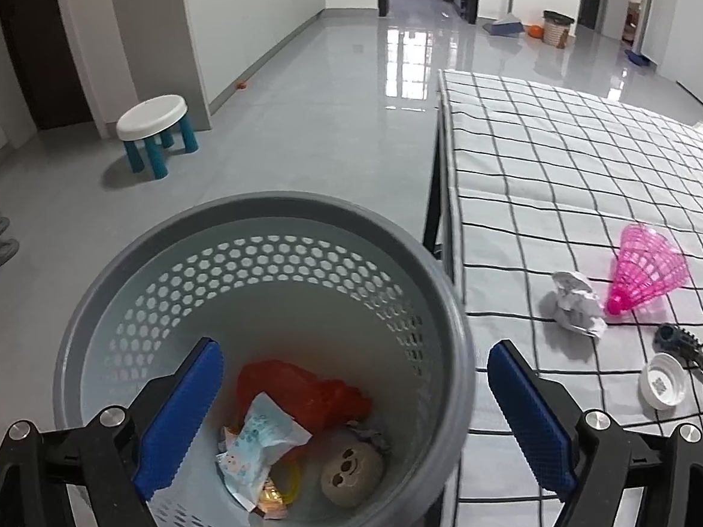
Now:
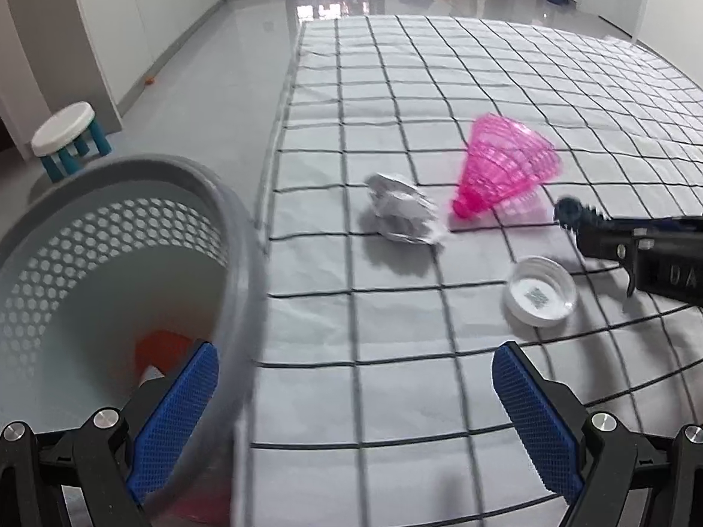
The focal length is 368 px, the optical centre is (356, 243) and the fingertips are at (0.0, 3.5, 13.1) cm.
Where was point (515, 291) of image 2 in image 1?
[648, 380]
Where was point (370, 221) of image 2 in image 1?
[549, 309]
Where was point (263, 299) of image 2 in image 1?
[473, 374]
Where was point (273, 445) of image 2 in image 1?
[475, 500]
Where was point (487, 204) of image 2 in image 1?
[632, 304]
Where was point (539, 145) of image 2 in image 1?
[676, 259]
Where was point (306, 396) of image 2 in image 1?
[506, 459]
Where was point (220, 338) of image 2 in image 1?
[453, 413]
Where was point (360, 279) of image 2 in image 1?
[543, 361]
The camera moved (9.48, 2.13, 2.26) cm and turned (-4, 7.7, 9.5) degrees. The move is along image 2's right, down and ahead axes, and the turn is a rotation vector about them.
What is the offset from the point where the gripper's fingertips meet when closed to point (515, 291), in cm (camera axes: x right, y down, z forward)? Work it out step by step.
In image 1: (648, 380)
Lens distortion: too large to triangulate
Depth ≈ 18.4 cm
Right of the camera ≈ 8.6 cm
Down from the camera ≈ 2.6 cm
From the fingertips = (right, down, depth) - fingertips = (8.6, 2.6, 18.4) - (0.0, 3.5, 13.1) = (8.6, -0.9, 5.3) cm
Between the fingers? no
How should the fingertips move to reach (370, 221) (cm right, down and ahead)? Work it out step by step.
In image 1: (549, 309)
Lens distortion: too large to triangulate
Depth ≈ 21.7 cm
Right of the camera = (x - centre x) * depth / focal length = (370 - 356) * 21.7 / 368 = 0.8 cm
Down from the camera = (y - centre y) * depth / focal length = (221 - 243) * 21.7 / 368 = -1.3 cm
From the fingertips = (right, down, depth) - fingertips = (0.8, -1.3, 21.7) - (0.0, 3.5, 13.1) = (0.8, -4.8, 8.6) cm
Between the fingers? no
